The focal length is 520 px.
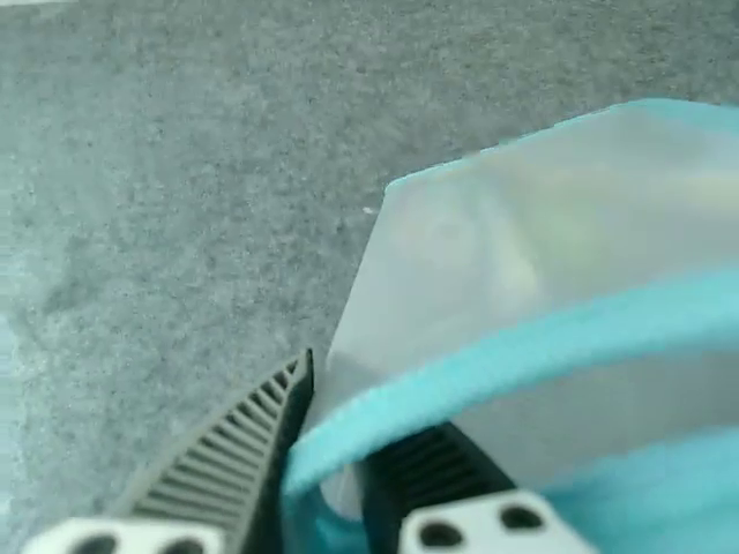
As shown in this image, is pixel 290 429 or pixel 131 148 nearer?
pixel 290 429

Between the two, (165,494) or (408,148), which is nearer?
(165,494)

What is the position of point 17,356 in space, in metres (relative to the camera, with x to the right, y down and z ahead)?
(-0.169, 0.037, 0.252)

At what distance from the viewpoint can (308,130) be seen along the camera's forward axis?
0.931 feet

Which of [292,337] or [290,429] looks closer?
[290,429]

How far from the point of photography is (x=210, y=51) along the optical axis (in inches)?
12.37

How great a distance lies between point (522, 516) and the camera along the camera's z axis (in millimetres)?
75

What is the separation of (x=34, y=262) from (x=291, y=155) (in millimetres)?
145

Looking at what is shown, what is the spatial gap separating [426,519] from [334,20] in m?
0.307

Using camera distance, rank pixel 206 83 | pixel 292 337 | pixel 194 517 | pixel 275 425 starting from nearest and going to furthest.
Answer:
1. pixel 194 517
2. pixel 275 425
3. pixel 292 337
4. pixel 206 83

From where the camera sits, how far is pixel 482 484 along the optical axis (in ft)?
0.271

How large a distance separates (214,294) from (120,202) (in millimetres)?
81

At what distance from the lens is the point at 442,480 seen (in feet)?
0.277

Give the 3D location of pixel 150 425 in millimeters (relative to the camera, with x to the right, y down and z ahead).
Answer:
(-96, 64, 230)

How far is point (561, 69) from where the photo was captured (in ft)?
0.928

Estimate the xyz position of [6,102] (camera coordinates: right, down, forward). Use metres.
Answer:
(-0.219, -0.108, 0.315)

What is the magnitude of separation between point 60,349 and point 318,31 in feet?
0.734

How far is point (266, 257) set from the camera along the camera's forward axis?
256mm

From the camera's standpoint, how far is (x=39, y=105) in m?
0.312

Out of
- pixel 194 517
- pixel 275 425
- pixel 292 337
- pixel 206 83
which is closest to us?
pixel 194 517

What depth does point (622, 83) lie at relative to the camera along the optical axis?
277mm

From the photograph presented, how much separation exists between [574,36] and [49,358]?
321mm

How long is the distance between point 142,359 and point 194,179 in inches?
3.88
